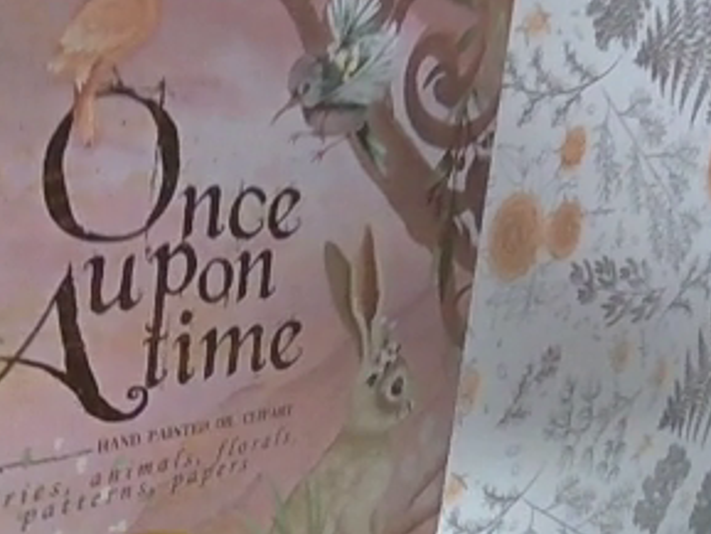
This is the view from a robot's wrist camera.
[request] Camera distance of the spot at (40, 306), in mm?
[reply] I'd estimate 165 mm.
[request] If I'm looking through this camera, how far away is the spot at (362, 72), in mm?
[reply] Estimated at 205 mm.
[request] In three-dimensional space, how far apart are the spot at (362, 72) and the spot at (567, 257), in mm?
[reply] Looks like 266 mm.
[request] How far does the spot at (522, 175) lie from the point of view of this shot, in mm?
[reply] Around 408 mm.
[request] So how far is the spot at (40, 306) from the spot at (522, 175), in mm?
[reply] It comes to 277 mm.
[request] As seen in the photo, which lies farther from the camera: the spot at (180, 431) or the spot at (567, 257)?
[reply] The farther one is the spot at (567, 257).
